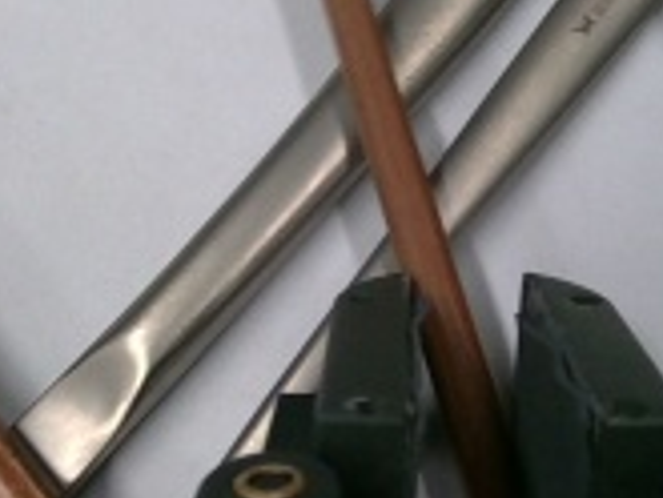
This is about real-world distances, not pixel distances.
est. distance the point at [287, 34] to the point at [142, 391]: 5.8 cm
depth of the point at [652, 323]: 11.1 cm
the point at [480, 110]–the point at [652, 323] distance: 3.7 cm
3D dist the point at [247, 182] to the point at [178, 335]: 2.4 cm
distance from camera to the point at [480, 110]: 12.2 cm
extra depth of the point at [287, 34] over the point at [178, 335]: 2.2 cm
